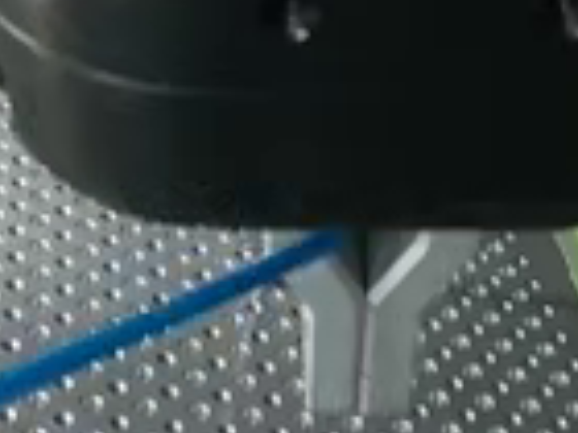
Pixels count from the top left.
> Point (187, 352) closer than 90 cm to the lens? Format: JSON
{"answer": true}
